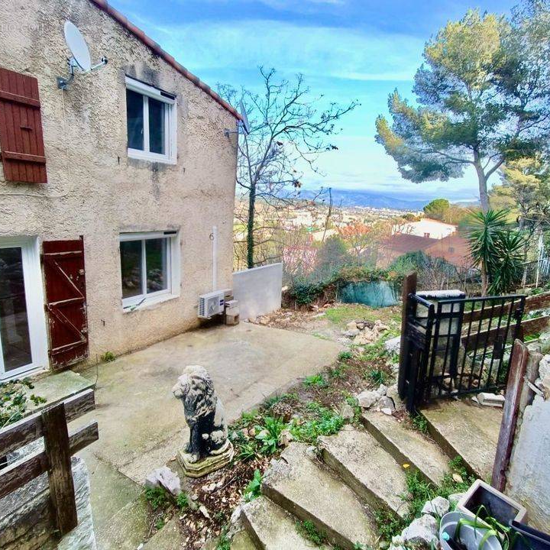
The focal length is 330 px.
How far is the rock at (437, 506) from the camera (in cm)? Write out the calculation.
Opposite edges: (422, 507), (450, 507)
Physical size ~ 19.8 cm
Size in the image = 450 - 422 = 28 px
Depth = focal length * physical size / size in the image = 330 * 19.8 / 28 = 233.4 cm
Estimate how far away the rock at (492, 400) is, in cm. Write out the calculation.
Opposite edges: (476, 398), (504, 401)
Physical size ~ 31.8 cm
Size in the image = sqrt((504 - 476)**2 + (401 - 398)**2) = 28 px
Depth = focal length * physical size / size in the image = 330 * 31.8 / 28 = 374.8 cm
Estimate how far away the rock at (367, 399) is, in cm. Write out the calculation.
Opposite edges: (356, 396), (381, 396)
Physical size ~ 29.8 cm
Size in the image = 381 - 356 = 25 px
Depth = focal length * physical size / size in the image = 330 * 29.8 / 25 = 393.4 cm
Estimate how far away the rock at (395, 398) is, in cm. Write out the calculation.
Opposite edges: (390, 385), (398, 410)
Physical size ~ 30.2 cm
Size in the image = sqrt((398 - 390)**2 + (410 - 385)**2) = 26 px
Depth = focal length * physical size / size in the image = 330 * 30.2 / 26 = 383.3 cm
